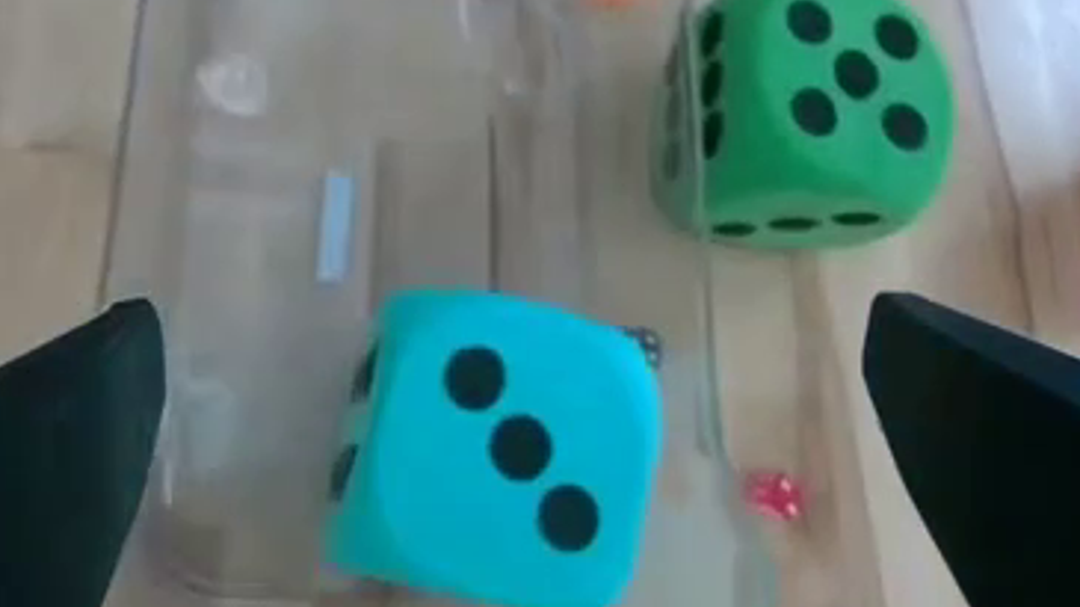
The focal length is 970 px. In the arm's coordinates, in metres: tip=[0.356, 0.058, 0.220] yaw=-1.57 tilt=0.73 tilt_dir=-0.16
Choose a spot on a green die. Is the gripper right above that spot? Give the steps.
Green die: at (806, 102)
Spot straight below the gripper: (406, 472)
Offset right in the picture ≈ 0.127 m
Offset up in the picture ≈ 0.118 m
Picture right, in the arm's axes = (cos(yaw), sin(yaw)) = (cos(-1.57), sin(-1.57)) = (0.001, -1.000)
Picture up, in the arm's axes = (-sin(yaw), cos(yaw)) = (1.000, 0.001)
Move = offset right × picture right + offset up × picture up = 0.127 × (0.001, -1.000) + 0.118 × (1.000, 0.001) = (0.118, -0.127) m
Target = tip + move = (0.356, 0.058) + (0.118, -0.127) = (0.474, -0.069) m
Length of the move = √(0.118² + (-0.127)²) = 0.173 m
Lined up (within 0.02 m)? 0.173 ≥ 0.02, so no
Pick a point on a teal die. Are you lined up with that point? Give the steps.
Teal die: at (498, 460)
Spot straight below the gripper: (406, 472)
Offset right in the picture ≈ 0.024 m
Offset up in the picture ≈ 0.004 m
Picture right, in the arm's axes = (cos(yaw), sin(yaw)) = (cos(-1.57), sin(-1.57)) = (0.001, -1.000)
Picture up, in the arm's axes = (-sin(yaw), cos(yaw)) = (1.000, 0.001)
Move = offset right × picture right + offset up × picture up = 0.024 × (0.001, -1.000) + 0.004 × (1.000, 0.001) = (0.004, -0.024) m
Target = tip + move = (0.356, 0.058) + (0.004, -0.024) = (0.360, 0.034) m
Length of the move = √(0.004² + (-0.024)²) = 0.024 m
Lined up (within 0.02 m)? 0.024 ≥ 0.02, so no
